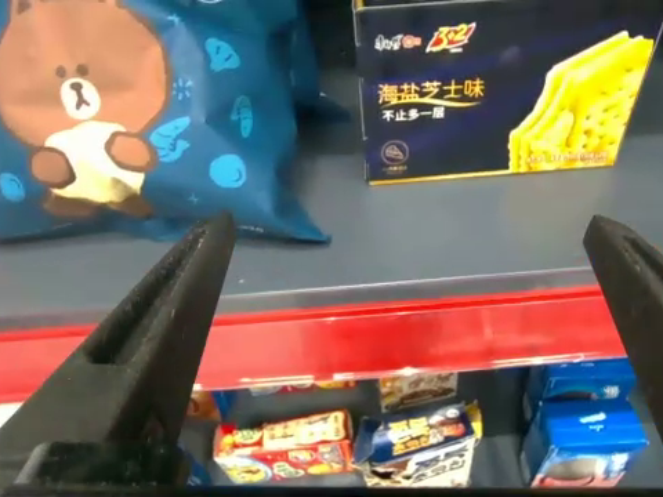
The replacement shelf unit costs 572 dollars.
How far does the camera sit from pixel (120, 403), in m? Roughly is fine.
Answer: 0.07
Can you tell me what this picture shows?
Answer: It shows packaged snacks on grey shelves with a red front edge, seen between two black gripper fingers.
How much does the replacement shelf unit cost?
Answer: The replacement shelf unit costs 572 dollars.
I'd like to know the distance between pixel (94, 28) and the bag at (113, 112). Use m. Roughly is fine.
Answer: 0.04
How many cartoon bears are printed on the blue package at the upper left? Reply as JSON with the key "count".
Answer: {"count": 1}
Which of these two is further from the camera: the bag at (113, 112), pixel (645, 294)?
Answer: bag at (113, 112)
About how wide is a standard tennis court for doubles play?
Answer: A doubles tennis court is about 11 metres (36 feet) wide.
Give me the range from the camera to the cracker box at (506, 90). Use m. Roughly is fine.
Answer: 0.25
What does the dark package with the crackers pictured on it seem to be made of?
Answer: Thin cardboard
